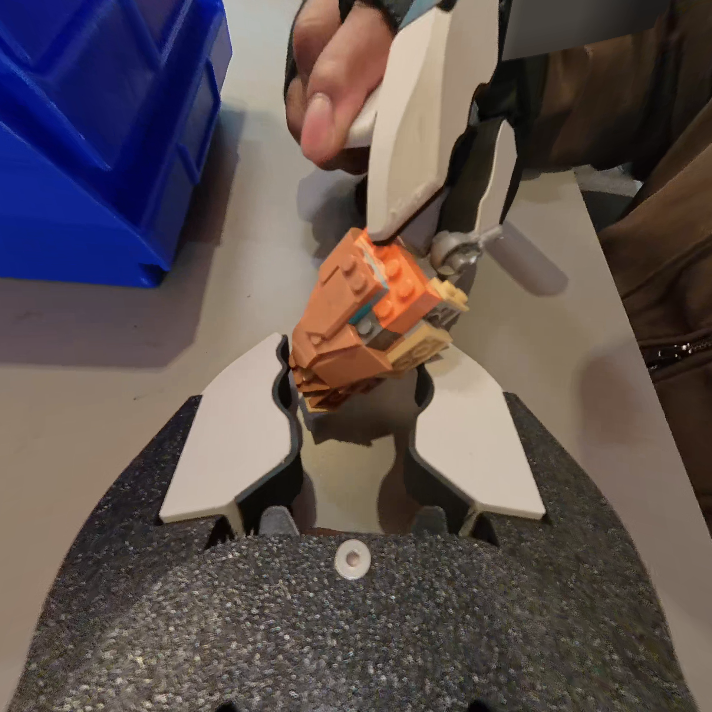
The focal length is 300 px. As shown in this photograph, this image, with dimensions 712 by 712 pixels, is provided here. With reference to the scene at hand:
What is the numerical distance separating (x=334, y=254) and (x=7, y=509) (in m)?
0.169

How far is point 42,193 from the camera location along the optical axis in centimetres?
10.3

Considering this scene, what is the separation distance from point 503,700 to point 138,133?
0.205 meters

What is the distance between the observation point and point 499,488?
0.065 m

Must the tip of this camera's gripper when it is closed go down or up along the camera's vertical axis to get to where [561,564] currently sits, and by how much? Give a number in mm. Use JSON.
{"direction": "down", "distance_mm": 46}

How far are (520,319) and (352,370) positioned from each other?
0.152 m

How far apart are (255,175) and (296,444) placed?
214 mm

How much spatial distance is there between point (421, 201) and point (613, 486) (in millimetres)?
183

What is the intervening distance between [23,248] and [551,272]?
0.992 feet

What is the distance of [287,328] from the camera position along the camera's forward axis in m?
0.172

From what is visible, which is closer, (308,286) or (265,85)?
(308,286)

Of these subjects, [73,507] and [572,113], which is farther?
[572,113]

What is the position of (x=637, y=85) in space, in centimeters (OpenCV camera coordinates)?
(22.1, -21.2, 23.4)

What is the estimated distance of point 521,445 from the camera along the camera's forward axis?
7.4cm

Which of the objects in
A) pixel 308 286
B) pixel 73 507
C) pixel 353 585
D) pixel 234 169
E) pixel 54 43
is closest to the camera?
pixel 353 585

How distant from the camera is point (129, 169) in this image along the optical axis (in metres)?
0.126

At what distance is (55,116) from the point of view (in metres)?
0.084

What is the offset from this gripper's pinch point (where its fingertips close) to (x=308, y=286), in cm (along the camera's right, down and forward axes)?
(-2.8, -3.3, 4.0)

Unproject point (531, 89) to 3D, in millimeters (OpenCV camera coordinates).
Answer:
(75, -114, 128)

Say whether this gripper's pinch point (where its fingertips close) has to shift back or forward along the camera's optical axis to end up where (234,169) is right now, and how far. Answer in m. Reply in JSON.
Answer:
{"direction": "forward", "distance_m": 0.070}

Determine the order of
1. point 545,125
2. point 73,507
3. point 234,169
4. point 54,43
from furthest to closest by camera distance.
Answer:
point 545,125 → point 234,169 → point 73,507 → point 54,43

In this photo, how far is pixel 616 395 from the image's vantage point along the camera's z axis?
0.601 feet

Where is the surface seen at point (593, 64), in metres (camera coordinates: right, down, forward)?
(0.173, -0.212, 0.218)

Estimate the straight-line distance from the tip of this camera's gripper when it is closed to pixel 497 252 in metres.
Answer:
0.143

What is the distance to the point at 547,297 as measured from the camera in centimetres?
20.7

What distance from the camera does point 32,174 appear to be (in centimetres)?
9.6

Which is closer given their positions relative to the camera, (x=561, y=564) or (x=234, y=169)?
(x=561, y=564)
